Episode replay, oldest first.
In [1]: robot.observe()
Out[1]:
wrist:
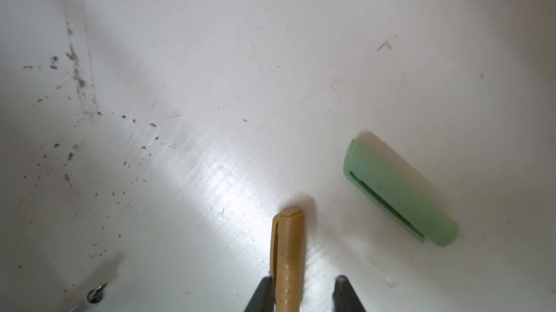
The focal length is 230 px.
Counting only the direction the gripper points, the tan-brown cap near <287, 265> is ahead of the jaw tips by 1.7 cm.
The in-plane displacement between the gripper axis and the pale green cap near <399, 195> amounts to 4.3 cm right and 3.0 cm up.
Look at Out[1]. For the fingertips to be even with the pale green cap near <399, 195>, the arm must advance 2.0 cm.
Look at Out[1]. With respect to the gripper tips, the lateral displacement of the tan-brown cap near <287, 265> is 0.7 cm left.
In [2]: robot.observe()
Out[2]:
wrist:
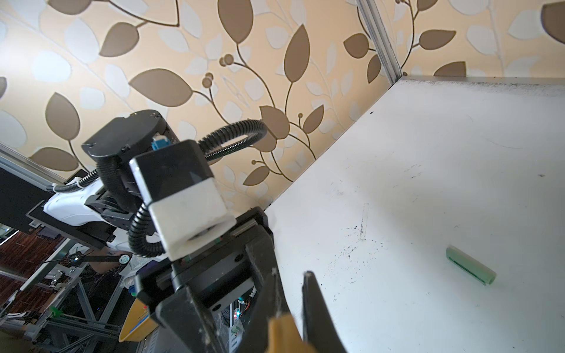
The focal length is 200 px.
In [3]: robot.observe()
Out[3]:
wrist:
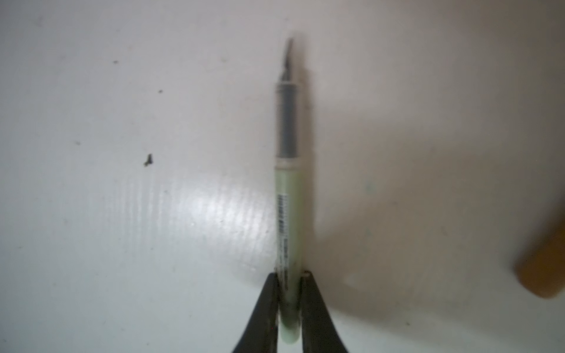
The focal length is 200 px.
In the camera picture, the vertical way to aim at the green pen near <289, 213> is up.
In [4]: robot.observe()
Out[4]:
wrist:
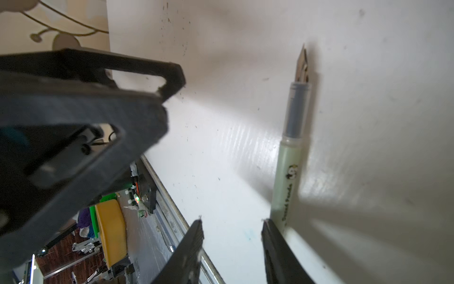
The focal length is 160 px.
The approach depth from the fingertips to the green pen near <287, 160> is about 1.1 cm.
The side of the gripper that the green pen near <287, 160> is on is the right.
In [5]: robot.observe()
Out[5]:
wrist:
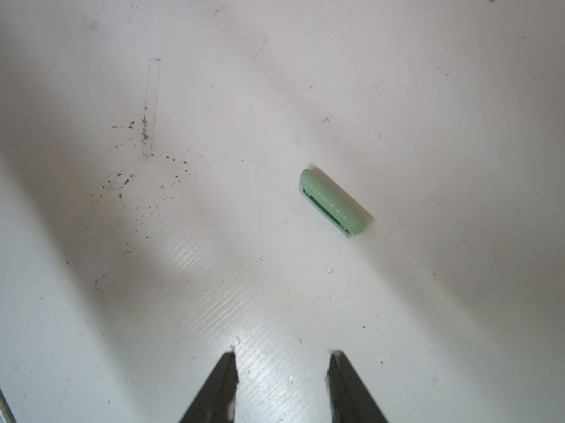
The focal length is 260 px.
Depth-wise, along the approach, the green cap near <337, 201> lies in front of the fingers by 10.9 cm.
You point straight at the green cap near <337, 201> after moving 4.2 cm right and 1.6 cm up.
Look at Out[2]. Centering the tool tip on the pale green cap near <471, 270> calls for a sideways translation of 26.1 cm right.
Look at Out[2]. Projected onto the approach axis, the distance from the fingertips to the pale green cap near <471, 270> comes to 12.8 cm.
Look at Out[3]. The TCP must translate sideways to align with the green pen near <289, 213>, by 0.1 cm right.
